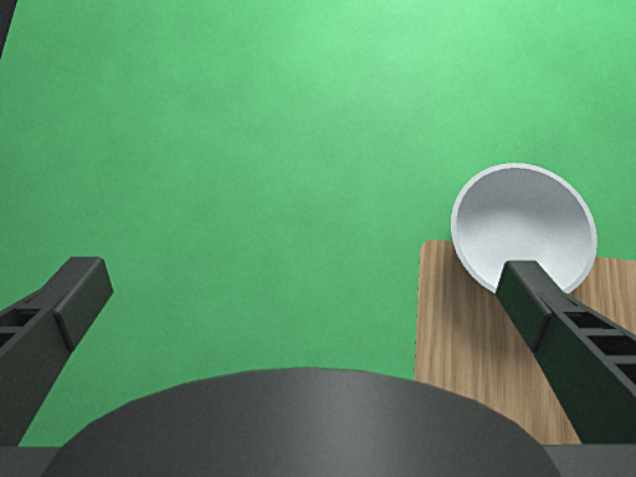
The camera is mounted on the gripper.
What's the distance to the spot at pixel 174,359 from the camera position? 0.230m
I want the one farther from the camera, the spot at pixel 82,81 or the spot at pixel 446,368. the spot at pixel 82,81
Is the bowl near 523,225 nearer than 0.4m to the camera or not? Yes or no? yes
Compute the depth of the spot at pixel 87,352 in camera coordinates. 0.231m
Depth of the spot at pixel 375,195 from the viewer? 0.255m
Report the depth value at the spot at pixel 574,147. 0.263m
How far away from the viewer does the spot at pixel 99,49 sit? 0.282m
